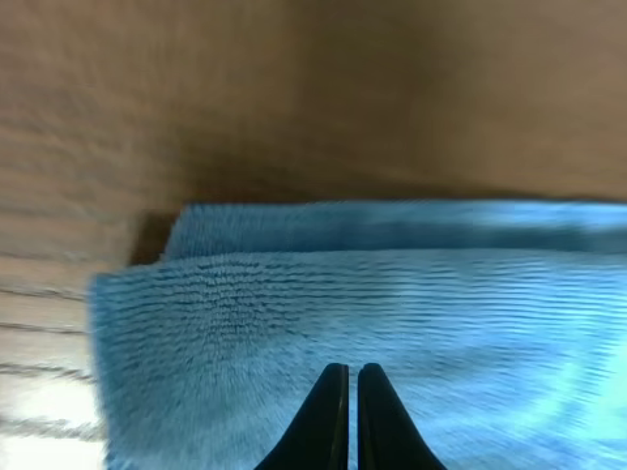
Input: how about the spot at pixel x=84, y=64, is it farther than 60 millimetres from the camera
Output: yes
Input: Distance of the spot at pixel x=79, y=174 from the lens? No need to be exact. Don't use digits.
Output: one hundred twenty-one millimetres
Input: how far the spot at pixel x=493, y=140 from the spot at pixel x=29, y=247
No need to be exact. Don't use digits.
Output: one hundred fifty millimetres
